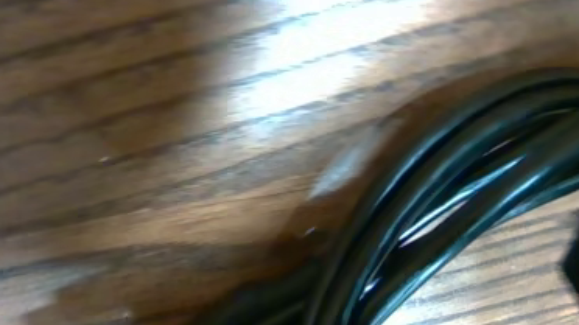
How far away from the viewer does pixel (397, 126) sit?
Pixel (397, 126) sits about 3.6 in away.
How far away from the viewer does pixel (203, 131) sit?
Pixel (203, 131) sits about 3.3 in away.
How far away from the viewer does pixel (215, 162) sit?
Pixel (215, 162) sits about 3.4 in away.
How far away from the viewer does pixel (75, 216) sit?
Pixel (75, 216) sits about 3.3 in away.
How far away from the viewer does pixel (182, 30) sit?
Pixel (182, 30) sits about 3.0 in away.
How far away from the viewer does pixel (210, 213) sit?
Pixel (210, 213) sits about 3.5 in away.
